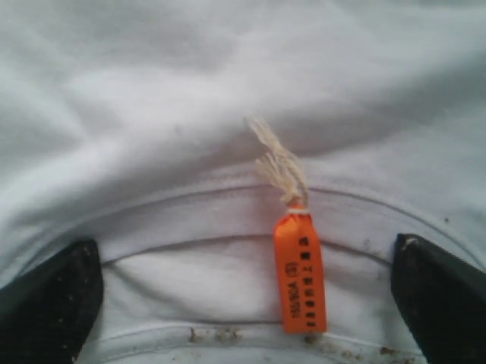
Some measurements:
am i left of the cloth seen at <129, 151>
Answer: no
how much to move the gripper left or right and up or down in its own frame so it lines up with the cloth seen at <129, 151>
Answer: left by 36 mm and up by 35 mm
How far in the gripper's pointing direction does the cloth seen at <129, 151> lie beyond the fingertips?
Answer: ~9 mm
